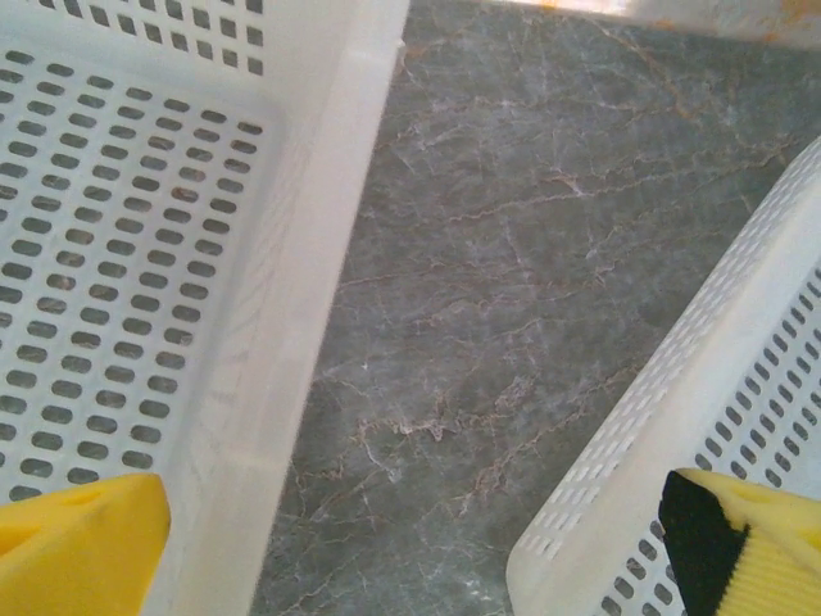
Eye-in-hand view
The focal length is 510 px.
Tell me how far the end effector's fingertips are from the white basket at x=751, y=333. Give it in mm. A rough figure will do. 107 millimetres
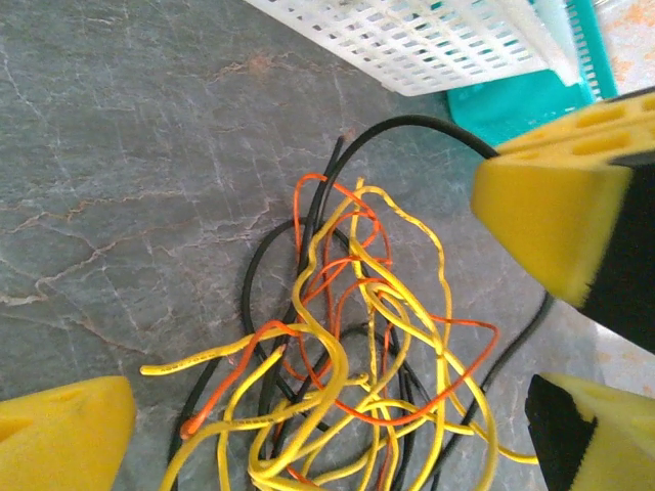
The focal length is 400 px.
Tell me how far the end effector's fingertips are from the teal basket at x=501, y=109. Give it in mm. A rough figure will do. 301 millimetres
